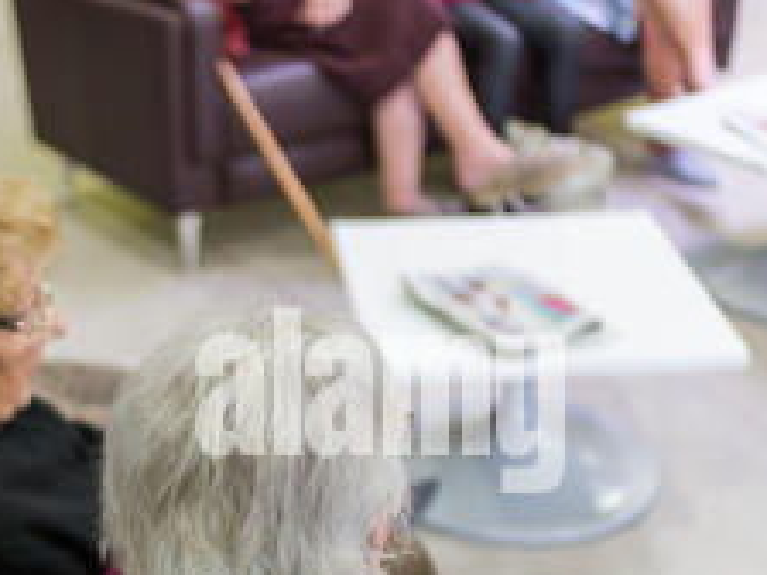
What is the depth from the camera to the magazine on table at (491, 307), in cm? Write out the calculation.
Edge pixels: (404, 280), (602, 328)
Physical span across the view ~ 33.8 cm
Apparent span = sqrt((602 - 404)**2 + (328 - 280)**2) = 204 px
Focal length ~ 1570 px
Distance = focal length * physical span / apparent span = 1570 * 33.8 / 204 = 260.1 cm
